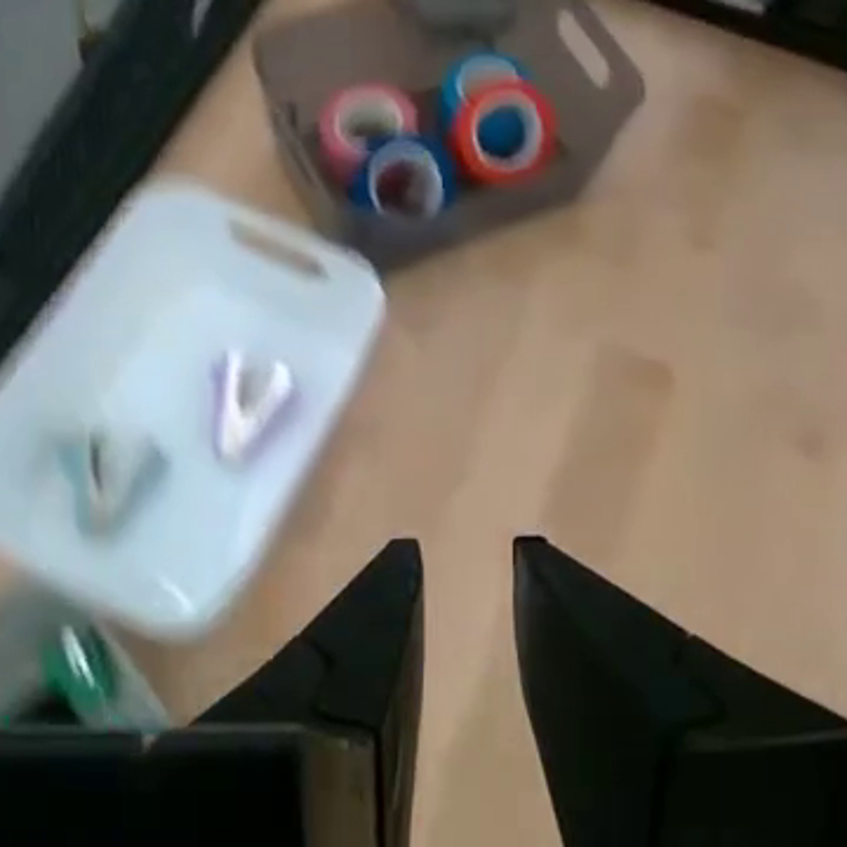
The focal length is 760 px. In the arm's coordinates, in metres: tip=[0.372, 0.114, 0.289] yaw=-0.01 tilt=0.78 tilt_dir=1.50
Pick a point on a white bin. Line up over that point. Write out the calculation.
White bin: pixel (163, 410)
Spot straight below the gripper: (381, 714)
Gap right in the picture ≈ -0.123 m
Gap up in the picture ≈ 0.158 m
Picture right, in the arm's axes = (cos(yaw), sin(yaw)) = (cos(-0.01), sin(-0.01)) = (1.000, -0.010)
Picture up, in the arm's axes = (-sin(yaw), cos(yaw)) = (0.010, 1.000)
Move = gap right * picture right + gap up * picture up = -0.123 * (1.000, -0.010) + 0.158 * (0.010, 1.000) = (-0.121, 0.159) m
New position = tip + move = (0.372, 0.114) + (-0.121, 0.159) = (0.251, 0.273) m
Length of the move = sqrt((-0.121)^2 + 0.159^2) = 0.200 m
Lined up already (within 0.02 m)? 0.200 >= 0.02, so no
